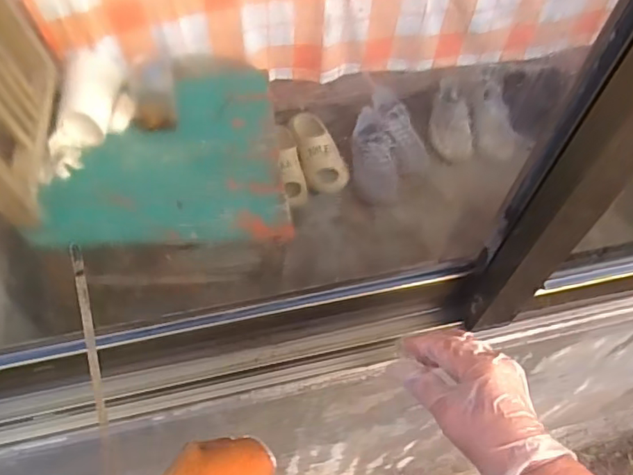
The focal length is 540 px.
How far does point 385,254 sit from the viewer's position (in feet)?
4.243

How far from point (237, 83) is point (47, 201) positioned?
0.412 meters

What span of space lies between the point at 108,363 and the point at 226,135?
0.524m

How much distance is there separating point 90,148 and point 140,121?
3.71 inches

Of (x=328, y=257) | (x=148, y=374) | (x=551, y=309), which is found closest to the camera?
(x=148, y=374)

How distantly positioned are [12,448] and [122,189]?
46.7 cm

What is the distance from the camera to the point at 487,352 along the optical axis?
1.359ft

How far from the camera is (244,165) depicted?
90.5 centimetres

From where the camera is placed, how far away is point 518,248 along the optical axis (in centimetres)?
44.4

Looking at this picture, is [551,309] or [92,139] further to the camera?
[92,139]

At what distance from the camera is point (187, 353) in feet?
1.759

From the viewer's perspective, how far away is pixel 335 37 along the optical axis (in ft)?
4.485

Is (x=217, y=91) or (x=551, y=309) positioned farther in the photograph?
(x=217, y=91)

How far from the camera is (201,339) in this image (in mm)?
543

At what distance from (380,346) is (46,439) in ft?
1.120

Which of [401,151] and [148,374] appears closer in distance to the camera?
[148,374]

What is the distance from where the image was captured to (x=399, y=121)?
4.772 ft

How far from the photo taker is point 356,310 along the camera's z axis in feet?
1.825

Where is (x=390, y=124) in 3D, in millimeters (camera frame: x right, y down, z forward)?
(195, -298, 1447)

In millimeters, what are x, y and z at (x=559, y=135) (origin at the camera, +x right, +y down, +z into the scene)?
(166, -69, 381)

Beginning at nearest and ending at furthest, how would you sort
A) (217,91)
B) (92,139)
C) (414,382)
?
(414,382) → (92,139) → (217,91)

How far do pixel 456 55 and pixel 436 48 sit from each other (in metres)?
0.069

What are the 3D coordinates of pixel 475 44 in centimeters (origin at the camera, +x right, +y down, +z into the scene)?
(42.4, -51.6, 148.4)
